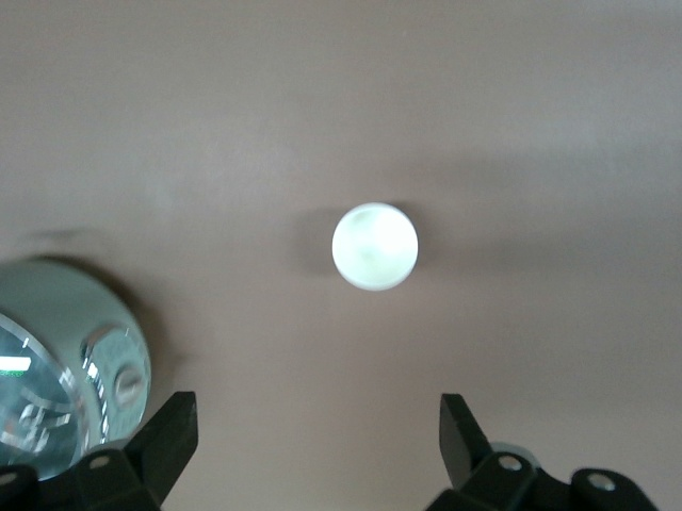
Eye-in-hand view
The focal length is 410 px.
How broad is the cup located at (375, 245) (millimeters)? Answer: 78 mm
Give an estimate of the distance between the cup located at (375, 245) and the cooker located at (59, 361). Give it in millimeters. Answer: 294 mm
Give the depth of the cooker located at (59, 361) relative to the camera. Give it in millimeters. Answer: 353 mm
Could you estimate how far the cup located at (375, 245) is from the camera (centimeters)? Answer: 38.2 cm
